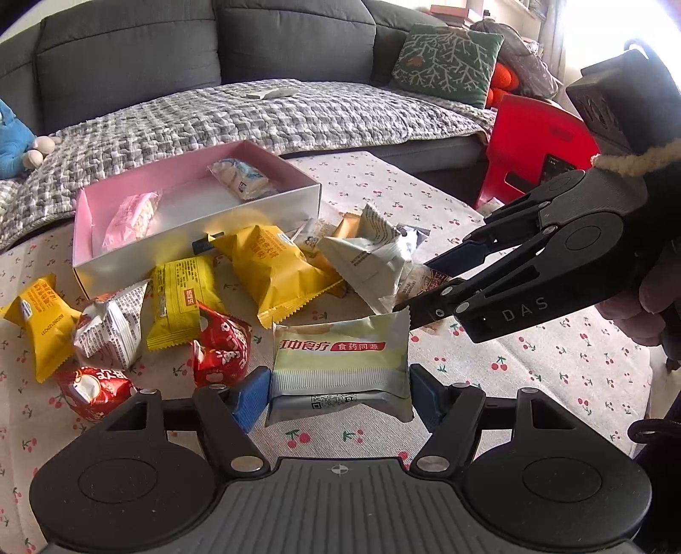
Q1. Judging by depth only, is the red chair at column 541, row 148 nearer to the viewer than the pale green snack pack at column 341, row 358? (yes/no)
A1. No

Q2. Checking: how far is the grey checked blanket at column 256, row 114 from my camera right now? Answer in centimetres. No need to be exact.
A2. About 46 centimetres

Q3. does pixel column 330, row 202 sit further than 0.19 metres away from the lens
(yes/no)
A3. Yes

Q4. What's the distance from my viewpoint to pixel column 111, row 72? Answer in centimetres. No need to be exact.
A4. About 52 centimetres

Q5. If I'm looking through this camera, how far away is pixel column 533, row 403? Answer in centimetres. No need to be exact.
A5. About 8 centimetres

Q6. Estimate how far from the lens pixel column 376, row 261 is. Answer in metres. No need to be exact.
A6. About 0.24 metres

